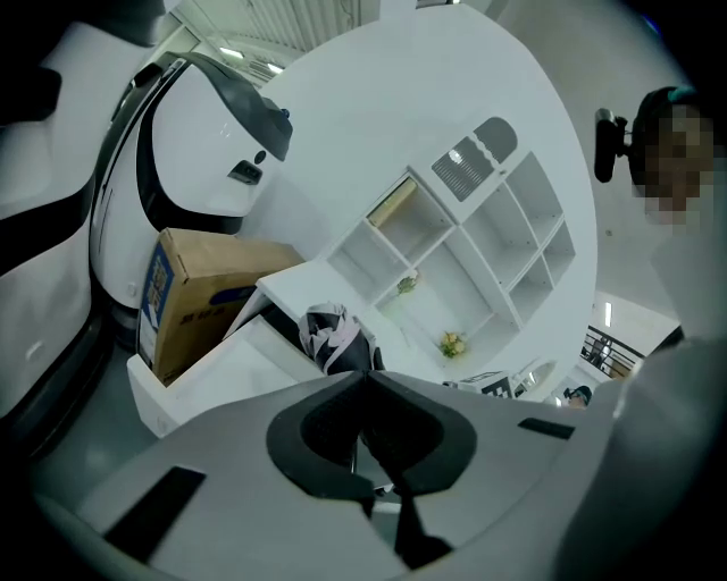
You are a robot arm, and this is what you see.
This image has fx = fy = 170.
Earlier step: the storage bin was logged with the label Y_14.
If you stretched a string from point (217, 311) straight to point (294, 178), how long would it be in m? Number only.
0.816
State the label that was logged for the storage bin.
Y_14
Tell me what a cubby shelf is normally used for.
It is used for storing and displaying items in separate compartments.
Give an estimate of the distance between the white cubby shelf located at (478, 238) and point (325, 235). Use m. Number only.
0.926
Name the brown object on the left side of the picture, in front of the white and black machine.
It is a cardboard box.
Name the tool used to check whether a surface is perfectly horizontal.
A spirit level
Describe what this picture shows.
A wide-angle view past a dark gripper shows a white cubby shelf with a few small items in it, a cardboard box, white and black robot-like machines on the left, and a person at the right edge.
